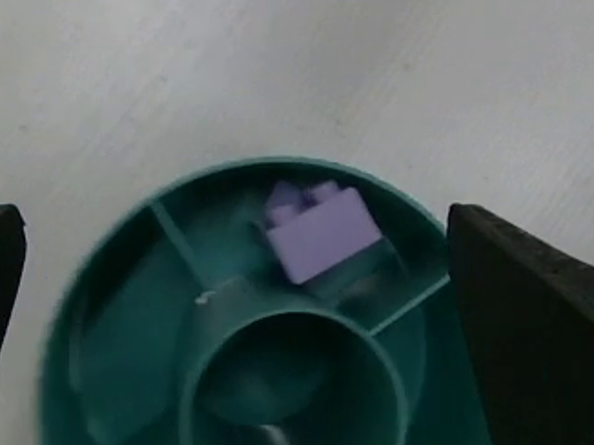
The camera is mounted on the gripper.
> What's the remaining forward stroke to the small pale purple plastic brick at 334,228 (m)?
About 0.041 m, forward only.
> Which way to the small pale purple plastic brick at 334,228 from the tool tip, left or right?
Should be right.
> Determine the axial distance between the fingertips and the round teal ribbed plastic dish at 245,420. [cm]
Around 1.2 cm forward.
